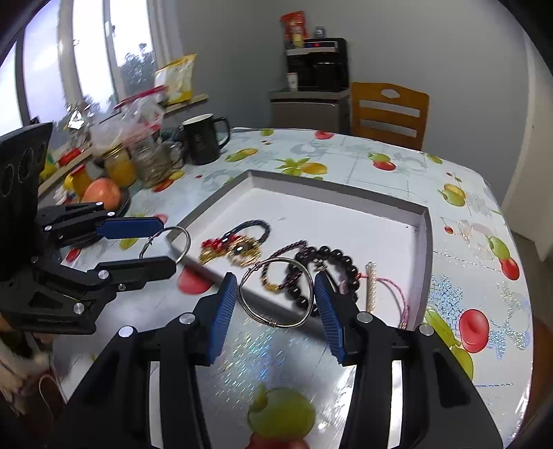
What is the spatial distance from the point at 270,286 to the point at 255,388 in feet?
0.347

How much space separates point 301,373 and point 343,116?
1175mm

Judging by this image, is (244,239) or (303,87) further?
(303,87)

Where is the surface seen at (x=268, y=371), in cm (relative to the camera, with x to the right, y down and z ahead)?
(-0.5, 12.6, 15.3)

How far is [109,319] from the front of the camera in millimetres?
195

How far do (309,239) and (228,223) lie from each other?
0.122 meters

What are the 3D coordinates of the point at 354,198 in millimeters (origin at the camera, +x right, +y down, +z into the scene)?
(112, -40, 281)

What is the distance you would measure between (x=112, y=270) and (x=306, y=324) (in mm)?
157

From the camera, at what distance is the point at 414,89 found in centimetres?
83.5

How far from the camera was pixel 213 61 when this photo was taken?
0.949 metres

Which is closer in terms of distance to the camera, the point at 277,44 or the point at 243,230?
the point at 243,230

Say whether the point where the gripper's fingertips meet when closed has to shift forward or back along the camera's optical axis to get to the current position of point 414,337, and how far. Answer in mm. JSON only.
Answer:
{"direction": "back", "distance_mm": 69}

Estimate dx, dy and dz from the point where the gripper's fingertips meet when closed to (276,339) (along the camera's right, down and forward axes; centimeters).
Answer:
(0.2, 6.7, 4.7)

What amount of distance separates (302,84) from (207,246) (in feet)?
4.288

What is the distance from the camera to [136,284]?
0.339 feet

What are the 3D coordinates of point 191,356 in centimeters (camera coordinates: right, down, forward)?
(-3.0, 4.7, 6.3)

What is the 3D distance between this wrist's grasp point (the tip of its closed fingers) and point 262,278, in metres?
0.099

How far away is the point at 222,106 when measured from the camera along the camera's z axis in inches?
45.50

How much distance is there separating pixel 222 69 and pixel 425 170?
125.5cm

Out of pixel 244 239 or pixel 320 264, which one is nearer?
pixel 320 264

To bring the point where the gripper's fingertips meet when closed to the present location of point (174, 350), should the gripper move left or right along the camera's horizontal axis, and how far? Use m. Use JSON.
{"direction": "left", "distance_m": 0.035}

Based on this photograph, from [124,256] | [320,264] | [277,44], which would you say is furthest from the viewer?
[277,44]

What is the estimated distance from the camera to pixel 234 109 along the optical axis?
1.255 meters

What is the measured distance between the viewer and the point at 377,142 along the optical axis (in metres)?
0.490

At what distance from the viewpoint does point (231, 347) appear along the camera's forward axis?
17.3 cm

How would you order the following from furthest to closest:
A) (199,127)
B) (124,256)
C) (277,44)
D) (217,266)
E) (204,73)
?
(277,44)
(204,73)
(199,127)
(124,256)
(217,266)

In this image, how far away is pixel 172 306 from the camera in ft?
0.692
